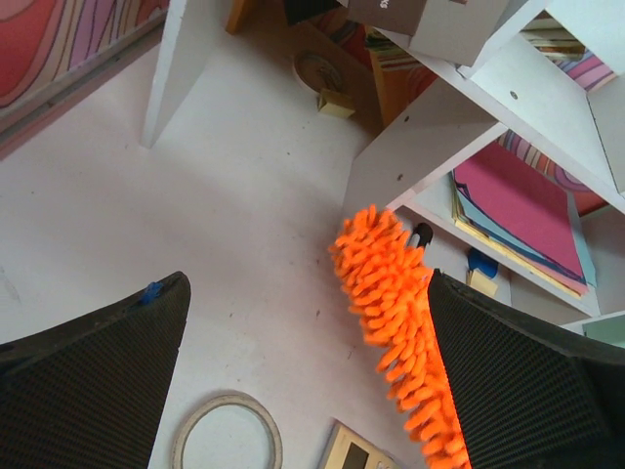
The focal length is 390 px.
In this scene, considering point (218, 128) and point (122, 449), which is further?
point (218, 128)

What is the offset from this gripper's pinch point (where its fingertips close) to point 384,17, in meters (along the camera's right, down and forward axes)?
(0.042, -0.139, 0.063)

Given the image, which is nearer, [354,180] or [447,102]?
[447,102]

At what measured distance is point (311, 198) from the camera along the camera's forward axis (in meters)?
0.486

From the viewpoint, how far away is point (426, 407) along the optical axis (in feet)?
0.962

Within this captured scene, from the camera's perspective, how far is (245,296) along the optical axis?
1.268 feet

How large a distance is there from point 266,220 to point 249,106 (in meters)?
0.168

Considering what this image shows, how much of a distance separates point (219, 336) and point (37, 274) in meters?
0.157

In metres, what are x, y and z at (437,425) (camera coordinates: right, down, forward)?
(0.093, 0.144, 0.286)

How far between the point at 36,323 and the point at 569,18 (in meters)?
0.516

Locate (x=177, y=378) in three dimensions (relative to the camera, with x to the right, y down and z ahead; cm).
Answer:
(-11.5, 12.3, 32.5)

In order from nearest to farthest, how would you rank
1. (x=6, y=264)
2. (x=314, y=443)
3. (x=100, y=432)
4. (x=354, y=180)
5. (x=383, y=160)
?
(x=100, y=432) → (x=6, y=264) → (x=314, y=443) → (x=383, y=160) → (x=354, y=180)

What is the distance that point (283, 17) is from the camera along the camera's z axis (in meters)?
0.630

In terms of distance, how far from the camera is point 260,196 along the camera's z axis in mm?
448

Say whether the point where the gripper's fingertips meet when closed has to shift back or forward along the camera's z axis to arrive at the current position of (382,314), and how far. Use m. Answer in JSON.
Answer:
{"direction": "forward", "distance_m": 0.177}

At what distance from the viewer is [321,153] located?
1.745 ft

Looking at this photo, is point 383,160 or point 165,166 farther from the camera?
point 383,160

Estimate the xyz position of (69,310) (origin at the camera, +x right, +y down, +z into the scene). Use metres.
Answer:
(-0.196, 0.062, 0.307)

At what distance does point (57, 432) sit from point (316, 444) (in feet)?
1.082

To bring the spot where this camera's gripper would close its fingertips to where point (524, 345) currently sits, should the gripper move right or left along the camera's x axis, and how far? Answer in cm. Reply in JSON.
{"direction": "right", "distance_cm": 4.7}

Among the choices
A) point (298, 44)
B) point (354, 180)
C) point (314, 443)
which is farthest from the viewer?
point (298, 44)

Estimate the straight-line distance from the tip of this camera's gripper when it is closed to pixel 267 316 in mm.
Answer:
252

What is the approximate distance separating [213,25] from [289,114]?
0.508ft

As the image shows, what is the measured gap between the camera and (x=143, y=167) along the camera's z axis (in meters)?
0.391

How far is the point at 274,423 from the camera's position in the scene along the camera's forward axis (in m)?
0.343

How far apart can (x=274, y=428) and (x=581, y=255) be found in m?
0.440

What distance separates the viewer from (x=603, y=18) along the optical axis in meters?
0.335
